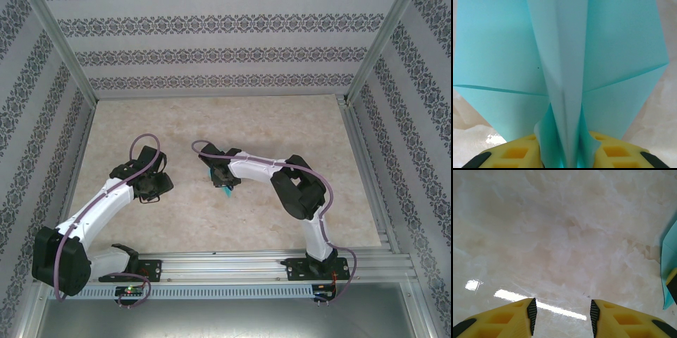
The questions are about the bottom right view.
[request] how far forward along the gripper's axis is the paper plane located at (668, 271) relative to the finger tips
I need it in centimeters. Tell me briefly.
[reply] Around 13 cm forward.
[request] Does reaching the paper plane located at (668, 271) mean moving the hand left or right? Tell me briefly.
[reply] Looks like right.
